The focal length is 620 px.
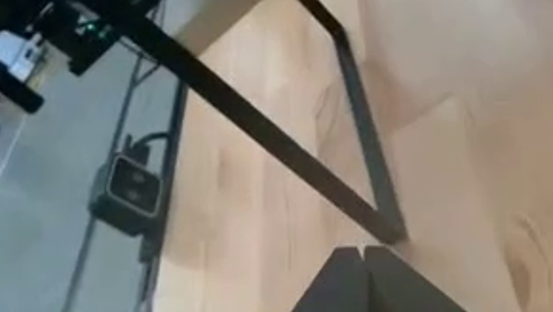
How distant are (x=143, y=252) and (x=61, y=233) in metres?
2.793

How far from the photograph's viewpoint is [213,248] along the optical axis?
1.353ft

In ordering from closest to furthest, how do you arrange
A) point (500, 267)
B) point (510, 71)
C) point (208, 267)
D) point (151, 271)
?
point (500, 267) < point (510, 71) < point (208, 267) < point (151, 271)

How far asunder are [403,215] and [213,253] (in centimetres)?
15.1

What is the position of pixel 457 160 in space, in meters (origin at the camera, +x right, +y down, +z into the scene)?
(0.089, 0.002, 0.299)

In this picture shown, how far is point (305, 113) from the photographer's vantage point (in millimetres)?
420

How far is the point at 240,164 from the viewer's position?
0.443 metres

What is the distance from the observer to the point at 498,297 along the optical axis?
0.242 meters

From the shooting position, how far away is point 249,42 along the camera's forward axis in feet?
1.767

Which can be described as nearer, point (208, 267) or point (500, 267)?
point (500, 267)

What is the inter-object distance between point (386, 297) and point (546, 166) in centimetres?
20.3

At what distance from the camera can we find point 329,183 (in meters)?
0.274

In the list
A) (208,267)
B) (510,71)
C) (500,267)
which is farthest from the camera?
(208,267)

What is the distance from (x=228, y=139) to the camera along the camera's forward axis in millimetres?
475

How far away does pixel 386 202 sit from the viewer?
1.045 feet

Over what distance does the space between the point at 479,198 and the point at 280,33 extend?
0.276 m

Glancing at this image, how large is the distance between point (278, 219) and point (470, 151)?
0.427 feet

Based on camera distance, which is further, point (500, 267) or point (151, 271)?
point (151, 271)

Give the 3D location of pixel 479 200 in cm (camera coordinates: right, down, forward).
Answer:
(9.3, 2.0, 27.6)

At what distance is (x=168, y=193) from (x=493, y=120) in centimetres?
28.2

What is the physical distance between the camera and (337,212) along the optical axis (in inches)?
13.45

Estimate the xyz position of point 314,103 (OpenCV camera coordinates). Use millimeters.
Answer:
(26, -35, 419)
